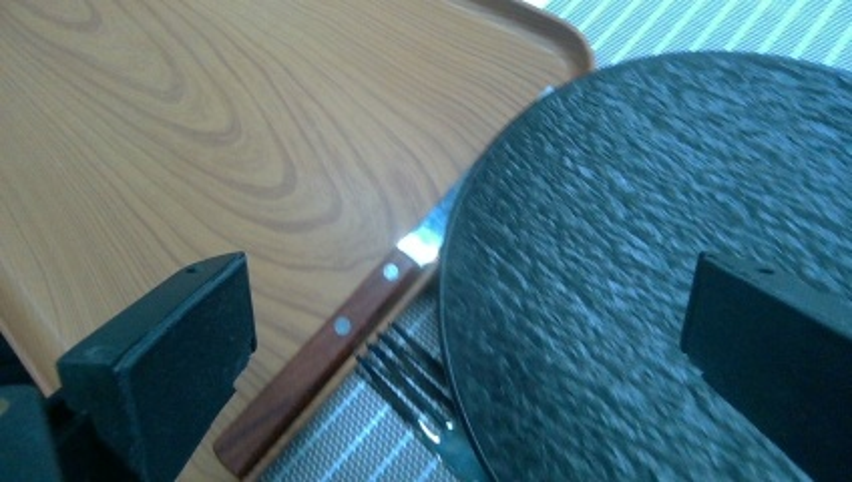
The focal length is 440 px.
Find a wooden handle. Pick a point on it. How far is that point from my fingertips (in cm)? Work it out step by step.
Where the fingertips would meet: pixel (459, 274), depth ≈ 11.2 cm
Wooden handle: pixel (326, 366), depth ≈ 15.7 cm
Forward = object depth − fingertip depth = 15.7 − 11.2 = 4.5 cm
Right of the fingertips ≈ -4.4 cm
Down from the fingertips ≈ 3.7 cm
Distance = √(forward² + right² + down²) = √(4.5² + (-4.4)² + 3.7²) = 7.3 cm
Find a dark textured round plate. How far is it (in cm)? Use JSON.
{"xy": [646, 250], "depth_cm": 15.9}
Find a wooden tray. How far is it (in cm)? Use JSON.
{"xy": [203, 151], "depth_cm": 21.3}
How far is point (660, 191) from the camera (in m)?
0.166
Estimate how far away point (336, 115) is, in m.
0.213
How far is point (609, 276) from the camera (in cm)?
15.6
